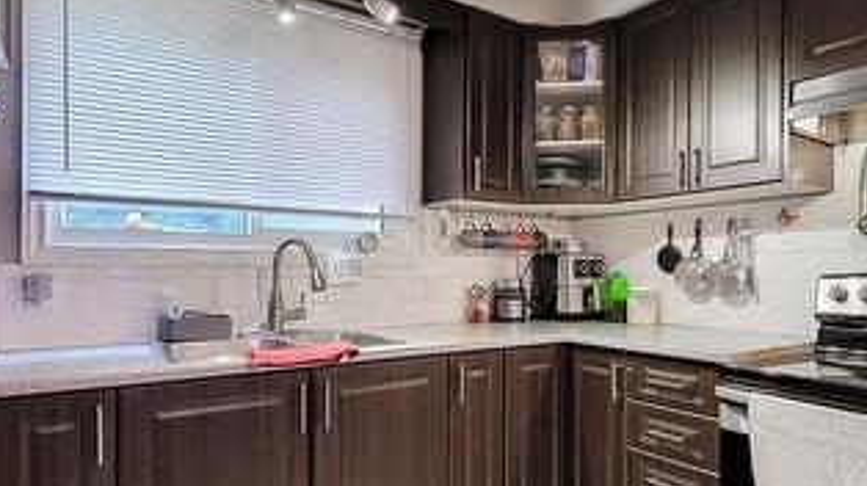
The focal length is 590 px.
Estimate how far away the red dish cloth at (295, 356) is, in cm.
163.4
